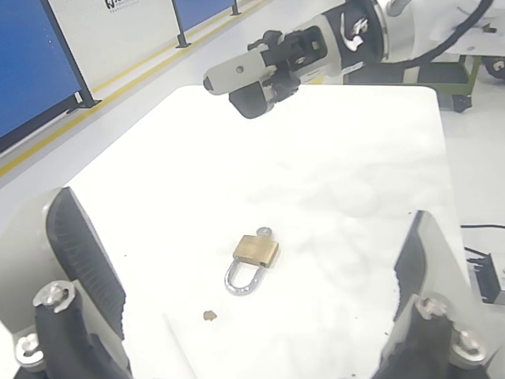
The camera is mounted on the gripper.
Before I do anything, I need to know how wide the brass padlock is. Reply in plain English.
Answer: Edge to edge, the brass padlock spans 1.6 in.
